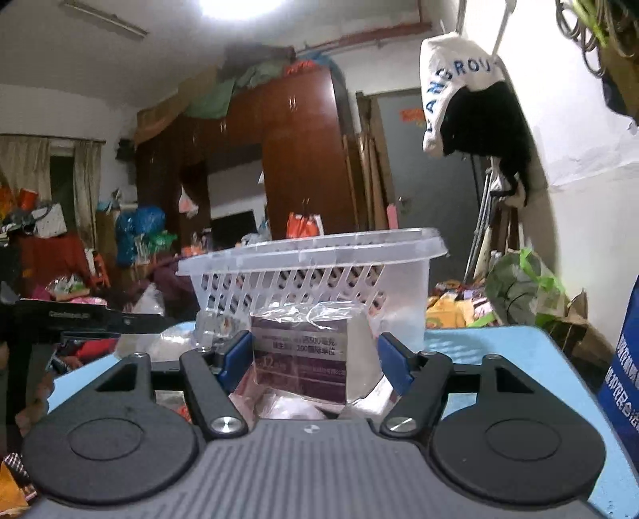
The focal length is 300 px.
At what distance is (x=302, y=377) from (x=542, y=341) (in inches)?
11.76

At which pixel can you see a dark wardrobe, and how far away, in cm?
[299,159], 248.5 cm

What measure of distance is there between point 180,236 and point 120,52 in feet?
7.954

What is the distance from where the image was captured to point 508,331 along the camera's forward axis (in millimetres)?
304

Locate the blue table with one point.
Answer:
(499, 347)

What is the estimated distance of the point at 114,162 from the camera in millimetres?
3207

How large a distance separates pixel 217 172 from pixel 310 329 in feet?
11.876

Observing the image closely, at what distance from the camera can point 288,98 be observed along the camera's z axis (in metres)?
2.414

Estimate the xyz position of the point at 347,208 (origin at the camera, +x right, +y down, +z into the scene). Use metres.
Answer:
(0.255, -0.481, 2.418)

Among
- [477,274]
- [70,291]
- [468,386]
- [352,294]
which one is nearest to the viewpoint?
[468,386]

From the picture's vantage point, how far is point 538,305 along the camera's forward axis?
1.995 feet

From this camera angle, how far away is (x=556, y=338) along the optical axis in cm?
54.9

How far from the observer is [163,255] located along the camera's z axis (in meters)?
2.929

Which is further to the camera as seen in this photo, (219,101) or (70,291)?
(219,101)

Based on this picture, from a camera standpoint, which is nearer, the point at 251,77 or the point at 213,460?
the point at 213,460

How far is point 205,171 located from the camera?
10.602 ft

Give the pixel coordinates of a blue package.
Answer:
(622, 359)

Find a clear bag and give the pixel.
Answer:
(303,359)

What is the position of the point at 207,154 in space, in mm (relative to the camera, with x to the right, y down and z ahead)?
(-1145, -1182, 2822)

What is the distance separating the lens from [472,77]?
98.1 cm

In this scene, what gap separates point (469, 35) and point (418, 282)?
5.869ft
